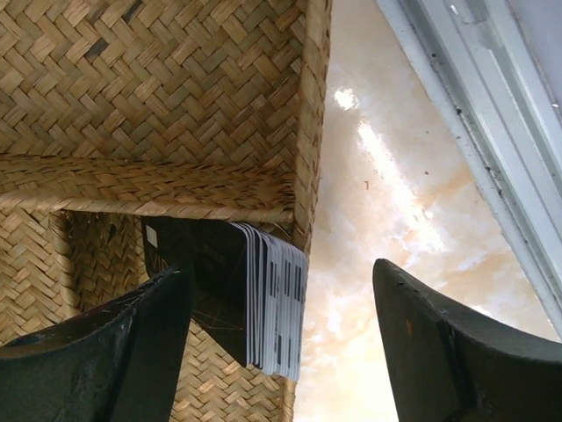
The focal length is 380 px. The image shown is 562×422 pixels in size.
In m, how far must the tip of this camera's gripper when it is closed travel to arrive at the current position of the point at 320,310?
0.070

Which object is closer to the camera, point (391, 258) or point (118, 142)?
point (118, 142)

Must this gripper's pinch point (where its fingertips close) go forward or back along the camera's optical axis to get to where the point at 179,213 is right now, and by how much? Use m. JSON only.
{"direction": "back", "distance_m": 0.028}

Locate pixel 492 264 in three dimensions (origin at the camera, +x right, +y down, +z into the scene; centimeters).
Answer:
(11.2, 2.8, 19.6)

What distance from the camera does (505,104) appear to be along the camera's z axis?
19.2 centimetres

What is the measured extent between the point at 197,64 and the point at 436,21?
0.112 metres

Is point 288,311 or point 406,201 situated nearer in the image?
point 288,311

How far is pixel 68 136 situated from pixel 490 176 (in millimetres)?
211

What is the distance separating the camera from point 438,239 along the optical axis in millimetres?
192

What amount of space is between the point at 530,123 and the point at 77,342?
23.2cm

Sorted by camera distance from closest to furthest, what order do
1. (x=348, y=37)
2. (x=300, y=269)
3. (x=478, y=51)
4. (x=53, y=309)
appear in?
(x=300, y=269) < (x=348, y=37) < (x=478, y=51) < (x=53, y=309)

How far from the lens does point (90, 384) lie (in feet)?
0.231

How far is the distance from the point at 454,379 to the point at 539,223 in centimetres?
17.4

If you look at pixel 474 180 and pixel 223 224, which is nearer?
pixel 223 224

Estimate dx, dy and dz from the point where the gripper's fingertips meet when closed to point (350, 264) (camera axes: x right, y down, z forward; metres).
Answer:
(0.035, 0.006, 0.049)

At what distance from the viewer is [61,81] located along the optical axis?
0.553 ft

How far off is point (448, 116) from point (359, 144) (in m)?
0.044

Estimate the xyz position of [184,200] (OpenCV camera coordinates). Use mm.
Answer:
(-32, -3, 130)

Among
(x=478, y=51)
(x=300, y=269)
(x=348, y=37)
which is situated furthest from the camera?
(x=478, y=51)

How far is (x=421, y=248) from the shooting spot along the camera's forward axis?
19.4 centimetres

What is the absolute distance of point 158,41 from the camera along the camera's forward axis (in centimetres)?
16.3

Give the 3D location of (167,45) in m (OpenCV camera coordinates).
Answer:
(-0.048, -0.070, 0.163)

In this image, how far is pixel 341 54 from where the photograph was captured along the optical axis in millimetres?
165

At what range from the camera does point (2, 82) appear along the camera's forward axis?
0.170m

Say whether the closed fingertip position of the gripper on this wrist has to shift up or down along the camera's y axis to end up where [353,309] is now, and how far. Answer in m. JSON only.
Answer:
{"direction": "down", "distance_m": 0.032}

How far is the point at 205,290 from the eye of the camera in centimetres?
13.9

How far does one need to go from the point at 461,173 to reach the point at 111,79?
16.7cm
